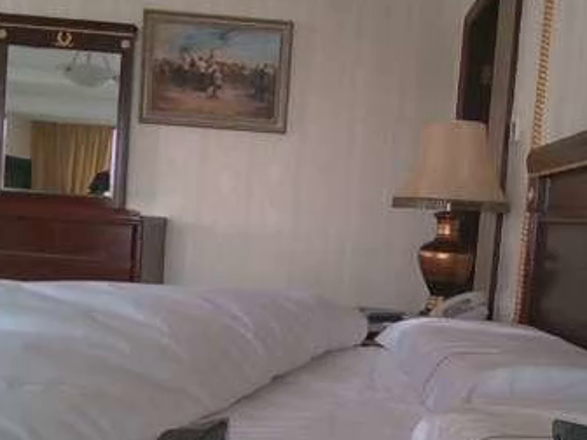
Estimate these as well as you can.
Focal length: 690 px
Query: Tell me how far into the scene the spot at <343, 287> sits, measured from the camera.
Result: 3.81 metres
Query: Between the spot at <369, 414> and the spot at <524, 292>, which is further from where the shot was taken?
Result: the spot at <524, 292>
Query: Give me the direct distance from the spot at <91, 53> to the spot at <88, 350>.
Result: 3.23 metres
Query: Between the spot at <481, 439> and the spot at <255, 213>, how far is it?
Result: 3.11 metres
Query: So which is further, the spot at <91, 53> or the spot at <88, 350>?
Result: the spot at <91, 53>
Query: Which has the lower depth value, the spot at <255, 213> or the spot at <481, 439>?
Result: the spot at <481, 439>
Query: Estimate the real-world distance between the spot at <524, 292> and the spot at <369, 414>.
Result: 0.96 metres
